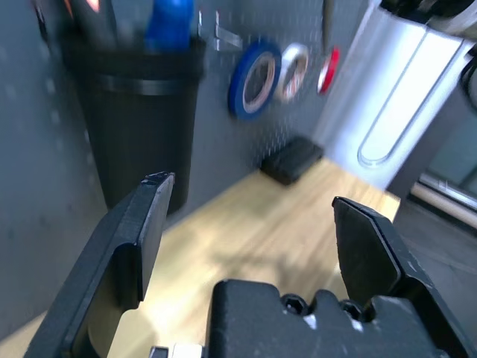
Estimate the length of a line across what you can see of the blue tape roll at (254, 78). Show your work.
Physical size ≈ 10.9 cm
Edge pixels: (241, 118), (267, 41)
Apparent size = √((267 − 241)² + (118 − 41)²) = 81 px
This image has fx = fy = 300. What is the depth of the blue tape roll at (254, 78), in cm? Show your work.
Distance = focal length × physical size / apparent size = 300 × 10.9 / 81 = 40.4 cm
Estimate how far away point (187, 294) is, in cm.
39.7
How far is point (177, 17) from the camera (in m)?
0.15
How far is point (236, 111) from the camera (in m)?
0.40
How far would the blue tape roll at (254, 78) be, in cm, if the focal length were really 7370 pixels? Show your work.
Distance = focal length × physical size / apparent size = 7370 × 10.9 / 81 = 991.8 cm
